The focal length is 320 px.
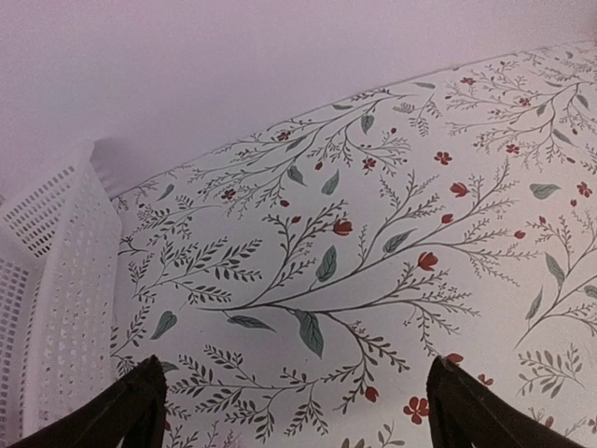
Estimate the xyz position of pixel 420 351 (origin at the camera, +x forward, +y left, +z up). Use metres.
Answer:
(0.183, -0.081, -0.085)

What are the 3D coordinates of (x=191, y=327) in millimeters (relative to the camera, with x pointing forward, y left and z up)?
(242, 85, -88)

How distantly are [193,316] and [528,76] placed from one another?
47.0 centimetres

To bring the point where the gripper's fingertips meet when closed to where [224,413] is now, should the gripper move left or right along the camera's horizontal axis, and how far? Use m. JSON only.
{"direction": "left", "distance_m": 0.051}

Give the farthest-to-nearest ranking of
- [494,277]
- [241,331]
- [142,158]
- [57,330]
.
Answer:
[142,158] → [241,331] → [494,277] → [57,330]

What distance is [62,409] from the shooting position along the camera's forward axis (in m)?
0.140

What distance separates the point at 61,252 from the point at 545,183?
39.7 cm

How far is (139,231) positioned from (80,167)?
10.4 centimetres

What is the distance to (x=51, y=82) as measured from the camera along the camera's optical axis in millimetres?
252

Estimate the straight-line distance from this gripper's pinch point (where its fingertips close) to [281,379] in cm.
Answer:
12.0

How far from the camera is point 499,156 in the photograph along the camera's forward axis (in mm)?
251

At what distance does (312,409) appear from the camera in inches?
7.13

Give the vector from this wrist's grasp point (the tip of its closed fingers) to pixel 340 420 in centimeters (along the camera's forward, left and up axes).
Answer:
(7.8, -2.8, -7.5)

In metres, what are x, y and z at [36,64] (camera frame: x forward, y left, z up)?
(0.230, 0.273, 0.163)

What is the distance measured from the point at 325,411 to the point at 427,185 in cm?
19.5

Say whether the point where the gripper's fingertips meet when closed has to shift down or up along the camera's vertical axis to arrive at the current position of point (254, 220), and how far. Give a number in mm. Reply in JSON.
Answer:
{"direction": "up", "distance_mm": 51}

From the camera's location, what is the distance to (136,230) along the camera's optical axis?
0.334 metres

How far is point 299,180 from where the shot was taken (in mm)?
302

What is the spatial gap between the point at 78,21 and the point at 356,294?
0.354 metres

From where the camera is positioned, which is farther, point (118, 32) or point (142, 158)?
point (142, 158)

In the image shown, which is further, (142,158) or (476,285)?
(142,158)

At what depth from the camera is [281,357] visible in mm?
209

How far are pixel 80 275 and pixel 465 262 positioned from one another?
300mm

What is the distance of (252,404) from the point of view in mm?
193

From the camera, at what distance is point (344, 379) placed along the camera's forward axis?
18.8 centimetres

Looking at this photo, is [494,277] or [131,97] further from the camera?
[131,97]

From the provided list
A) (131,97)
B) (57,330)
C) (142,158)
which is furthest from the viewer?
(142,158)
